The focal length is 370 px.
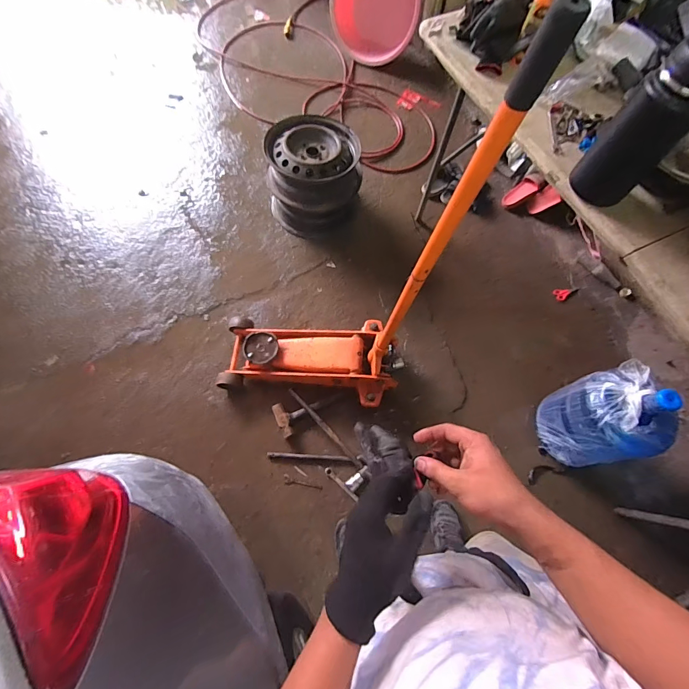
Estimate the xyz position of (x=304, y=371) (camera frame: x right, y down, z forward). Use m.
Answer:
(-0.150, 0.102, 1.375)

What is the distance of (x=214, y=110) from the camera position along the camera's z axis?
6.765ft

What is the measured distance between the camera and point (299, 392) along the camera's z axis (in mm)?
1393

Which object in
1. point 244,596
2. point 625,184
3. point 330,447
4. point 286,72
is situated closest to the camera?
point 244,596

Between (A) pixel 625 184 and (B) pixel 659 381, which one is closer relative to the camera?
(A) pixel 625 184

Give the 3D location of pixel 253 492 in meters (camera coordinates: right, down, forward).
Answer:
(-0.324, 0.529, 1.310)

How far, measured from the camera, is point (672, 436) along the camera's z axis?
3.396 ft

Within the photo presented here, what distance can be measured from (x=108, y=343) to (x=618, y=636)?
1.725m

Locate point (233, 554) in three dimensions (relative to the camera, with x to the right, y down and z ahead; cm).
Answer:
(-21.7, 40.9, 71.6)

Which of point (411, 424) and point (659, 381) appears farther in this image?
point (659, 381)

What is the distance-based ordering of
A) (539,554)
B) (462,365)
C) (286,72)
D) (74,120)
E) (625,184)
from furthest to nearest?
(286,72) → (74,120) → (462,365) → (625,184) → (539,554)

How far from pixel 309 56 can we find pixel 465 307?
1.944 metres

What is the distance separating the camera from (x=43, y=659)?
30.7cm

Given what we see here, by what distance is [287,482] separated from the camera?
4.375 feet

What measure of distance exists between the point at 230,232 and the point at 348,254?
575mm

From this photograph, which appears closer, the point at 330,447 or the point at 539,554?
the point at 539,554

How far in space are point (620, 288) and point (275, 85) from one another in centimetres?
216.1

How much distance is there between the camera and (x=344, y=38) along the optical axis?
230.1 centimetres

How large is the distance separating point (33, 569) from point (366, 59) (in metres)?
2.802

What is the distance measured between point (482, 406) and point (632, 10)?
4.485ft

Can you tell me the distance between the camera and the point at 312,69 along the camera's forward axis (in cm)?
226.9

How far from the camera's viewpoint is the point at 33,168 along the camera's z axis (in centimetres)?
187.4

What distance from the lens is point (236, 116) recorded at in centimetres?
204.8
